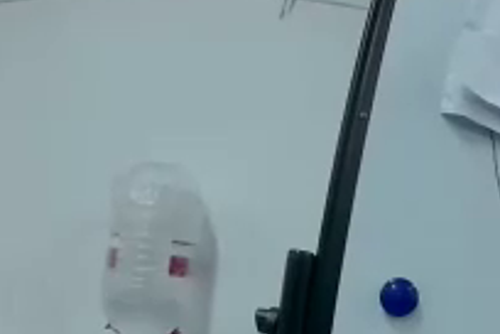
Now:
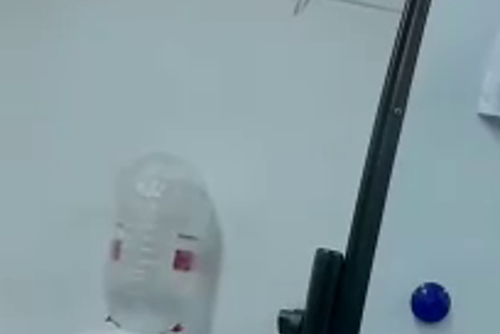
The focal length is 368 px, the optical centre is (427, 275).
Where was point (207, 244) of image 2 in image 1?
[201, 249]
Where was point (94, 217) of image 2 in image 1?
[89, 226]
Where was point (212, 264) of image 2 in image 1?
[207, 268]
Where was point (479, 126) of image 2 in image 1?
[442, 125]
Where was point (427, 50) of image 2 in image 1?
[391, 54]
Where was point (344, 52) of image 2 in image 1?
[330, 54]
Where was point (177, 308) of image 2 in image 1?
[175, 313]
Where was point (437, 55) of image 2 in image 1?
[401, 58]
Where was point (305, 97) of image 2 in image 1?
[293, 100]
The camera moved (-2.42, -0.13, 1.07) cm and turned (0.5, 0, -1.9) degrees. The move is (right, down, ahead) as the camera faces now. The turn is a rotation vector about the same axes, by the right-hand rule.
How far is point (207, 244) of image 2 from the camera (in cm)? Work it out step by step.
Match in image 1: (201, 249)
Lens distortion: too large to triangulate
Depth ≈ 101.0 cm
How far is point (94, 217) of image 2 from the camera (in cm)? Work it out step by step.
Match in image 1: (89, 226)
Lens distortion: too large to triangulate
Depth ≈ 99.8 cm
